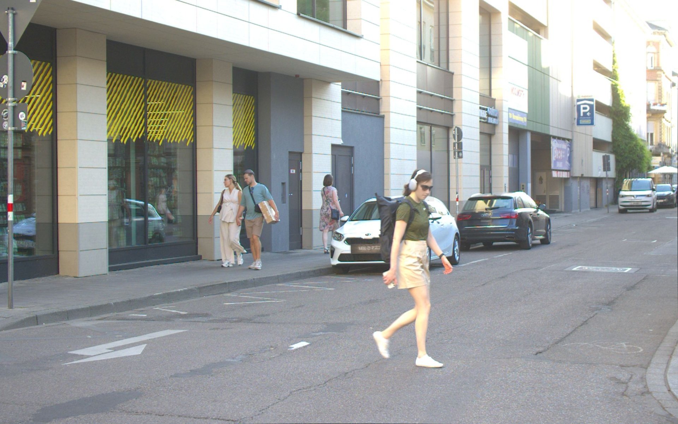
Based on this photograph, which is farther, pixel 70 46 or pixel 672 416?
pixel 70 46

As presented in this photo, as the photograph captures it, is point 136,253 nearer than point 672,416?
No

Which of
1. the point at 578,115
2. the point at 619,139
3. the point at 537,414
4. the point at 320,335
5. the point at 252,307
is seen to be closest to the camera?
the point at 537,414

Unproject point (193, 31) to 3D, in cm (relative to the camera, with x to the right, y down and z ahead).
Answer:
(-222, -271, 1874)

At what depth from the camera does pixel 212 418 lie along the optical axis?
8.68m

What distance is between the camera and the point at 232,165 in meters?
23.3

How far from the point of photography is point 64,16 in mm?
16468

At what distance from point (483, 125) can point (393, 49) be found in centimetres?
1423

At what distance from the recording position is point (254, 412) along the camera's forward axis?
29.0 ft

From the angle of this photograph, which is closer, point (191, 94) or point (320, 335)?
point (320, 335)

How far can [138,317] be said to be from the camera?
1560 centimetres

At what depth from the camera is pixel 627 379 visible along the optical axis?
1058cm

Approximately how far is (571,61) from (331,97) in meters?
35.2

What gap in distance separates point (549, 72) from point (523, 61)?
5.58m

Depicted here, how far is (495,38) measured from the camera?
156ft

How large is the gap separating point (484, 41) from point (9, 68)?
27.0 meters

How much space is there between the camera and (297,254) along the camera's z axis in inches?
1047

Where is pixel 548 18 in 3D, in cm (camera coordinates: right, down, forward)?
(972, -860, 5552)

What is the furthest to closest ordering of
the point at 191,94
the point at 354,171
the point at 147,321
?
the point at 354,171
the point at 191,94
the point at 147,321

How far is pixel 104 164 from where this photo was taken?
62.0 feet

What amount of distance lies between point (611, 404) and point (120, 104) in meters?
11.9

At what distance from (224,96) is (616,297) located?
8.63 metres

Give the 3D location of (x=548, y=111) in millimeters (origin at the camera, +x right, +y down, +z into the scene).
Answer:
(9591, -4326, 54899)
